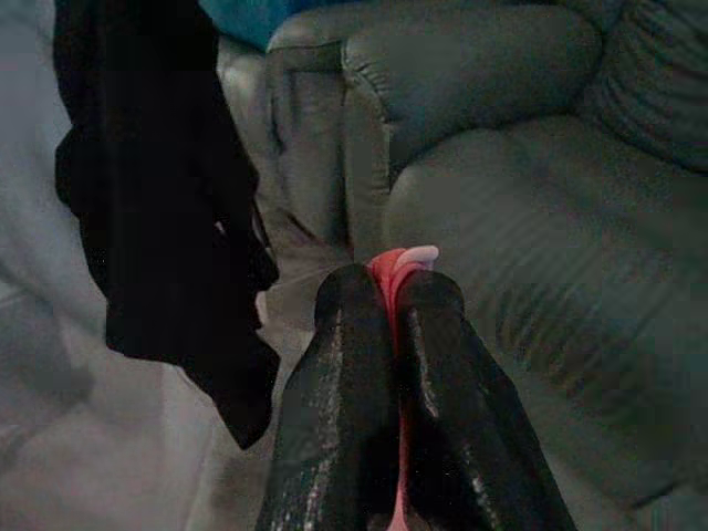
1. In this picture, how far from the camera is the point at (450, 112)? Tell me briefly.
691mm.
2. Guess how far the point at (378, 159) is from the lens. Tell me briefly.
728mm, roughly.
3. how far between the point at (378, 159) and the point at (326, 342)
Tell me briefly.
Around 686mm.
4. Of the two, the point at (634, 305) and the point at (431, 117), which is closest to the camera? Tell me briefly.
The point at (634, 305) is nearer.
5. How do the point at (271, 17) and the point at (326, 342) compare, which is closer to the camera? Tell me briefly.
I'd say the point at (326, 342).
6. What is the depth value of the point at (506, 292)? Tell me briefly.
Close to 578mm.
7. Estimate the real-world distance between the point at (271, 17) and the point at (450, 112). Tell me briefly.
They're about 442mm apart.
